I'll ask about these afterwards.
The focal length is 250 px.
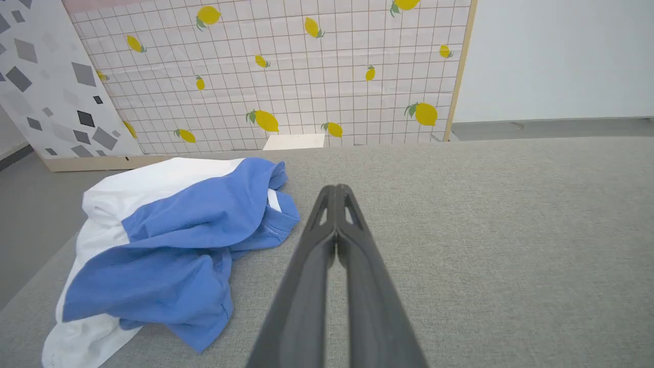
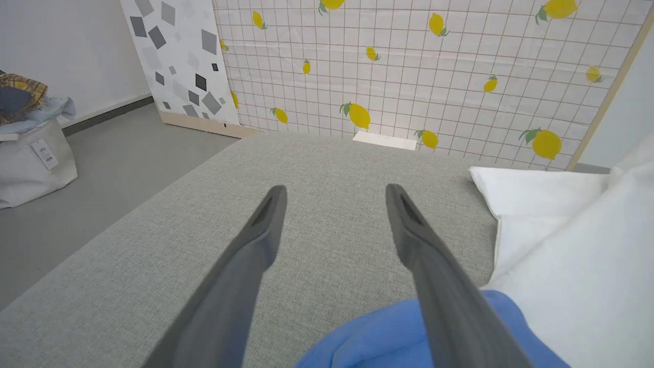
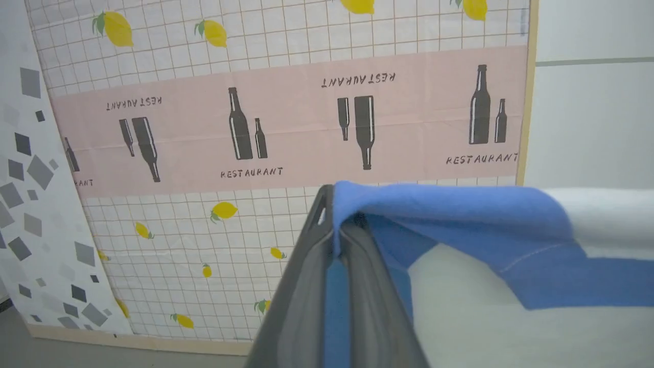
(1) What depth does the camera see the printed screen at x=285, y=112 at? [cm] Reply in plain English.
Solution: Looks like 63.2 cm.
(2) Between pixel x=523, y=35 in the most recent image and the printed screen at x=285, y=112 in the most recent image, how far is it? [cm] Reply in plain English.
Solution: It's about 57.9 cm.
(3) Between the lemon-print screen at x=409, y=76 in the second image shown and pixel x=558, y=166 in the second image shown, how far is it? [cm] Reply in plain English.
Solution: They're about 54.8 cm apart.
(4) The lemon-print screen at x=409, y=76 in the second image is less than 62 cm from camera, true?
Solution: No
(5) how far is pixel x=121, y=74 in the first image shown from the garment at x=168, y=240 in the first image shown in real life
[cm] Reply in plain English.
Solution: It's about 99.1 cm.
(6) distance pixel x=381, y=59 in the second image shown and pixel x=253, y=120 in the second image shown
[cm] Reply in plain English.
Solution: roughly 63.1 cm
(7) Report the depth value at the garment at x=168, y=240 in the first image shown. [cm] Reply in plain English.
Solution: Close to 20.2 cm.
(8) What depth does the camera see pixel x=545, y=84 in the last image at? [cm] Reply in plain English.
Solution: Estimated at 64.1 cm.
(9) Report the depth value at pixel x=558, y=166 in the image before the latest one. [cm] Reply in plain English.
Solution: 76.0 cm, roughly.
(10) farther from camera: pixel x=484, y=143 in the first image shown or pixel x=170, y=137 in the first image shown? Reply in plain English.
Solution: Pixel x=170, y=137 in the first image shown is the more distant one.
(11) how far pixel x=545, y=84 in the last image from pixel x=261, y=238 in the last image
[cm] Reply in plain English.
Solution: The distance is about 88.4 cm.
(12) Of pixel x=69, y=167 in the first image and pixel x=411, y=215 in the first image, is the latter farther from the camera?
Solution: No
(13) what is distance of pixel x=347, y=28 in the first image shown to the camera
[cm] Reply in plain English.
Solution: 76.7 cm from the camera.
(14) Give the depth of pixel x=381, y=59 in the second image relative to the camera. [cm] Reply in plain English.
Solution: Its depth is about 80.0 cm.
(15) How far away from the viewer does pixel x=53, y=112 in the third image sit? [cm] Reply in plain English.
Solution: Pixel x=53, y=112 in the third image sits about 67.2 cm away.
